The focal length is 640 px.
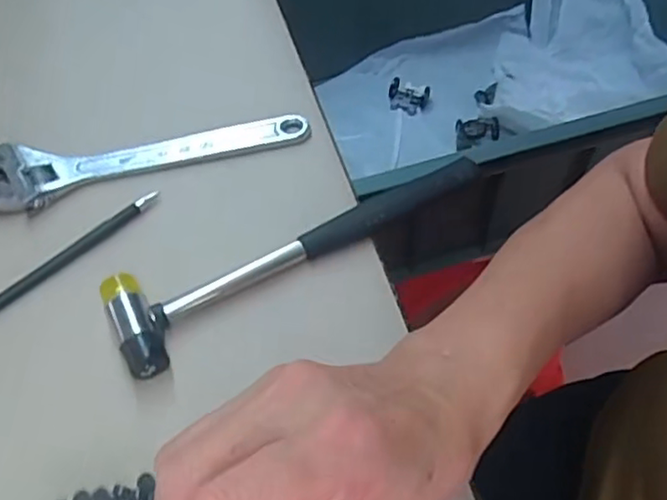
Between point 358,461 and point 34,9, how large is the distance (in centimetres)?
60.5

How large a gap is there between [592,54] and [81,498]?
75.8 centimetres

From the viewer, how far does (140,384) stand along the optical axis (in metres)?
0.356

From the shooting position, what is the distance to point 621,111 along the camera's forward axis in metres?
0.565

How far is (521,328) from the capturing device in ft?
0.933

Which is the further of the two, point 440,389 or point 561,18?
point 561,18

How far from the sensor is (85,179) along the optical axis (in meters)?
0.441

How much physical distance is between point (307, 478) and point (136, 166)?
32.4 cm

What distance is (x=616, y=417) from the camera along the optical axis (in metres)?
0.392

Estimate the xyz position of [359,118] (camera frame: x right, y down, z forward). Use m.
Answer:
(0.031, -0.163, 0.798)

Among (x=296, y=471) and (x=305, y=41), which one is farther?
(x=305, y=41)

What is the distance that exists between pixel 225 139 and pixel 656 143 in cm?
27.1

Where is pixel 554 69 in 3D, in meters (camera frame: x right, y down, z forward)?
(0.273, -0.224, 0.805)

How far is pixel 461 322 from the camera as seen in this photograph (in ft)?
0.944

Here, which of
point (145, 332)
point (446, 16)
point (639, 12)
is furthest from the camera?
point (446, 16)

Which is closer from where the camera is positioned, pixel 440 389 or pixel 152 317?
pixel 440 389

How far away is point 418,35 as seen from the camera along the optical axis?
2.745ft

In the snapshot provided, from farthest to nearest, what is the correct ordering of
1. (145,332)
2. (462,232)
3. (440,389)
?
(462,232) > (145,332) > (440,389)

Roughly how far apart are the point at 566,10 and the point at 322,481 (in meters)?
0.766

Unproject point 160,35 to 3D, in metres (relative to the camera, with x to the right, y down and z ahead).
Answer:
(-0.184, -0.227, 0.674)

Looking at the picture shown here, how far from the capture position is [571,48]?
0.809m

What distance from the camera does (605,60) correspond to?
80.6 cm

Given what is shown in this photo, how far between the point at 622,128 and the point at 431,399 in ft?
1.409
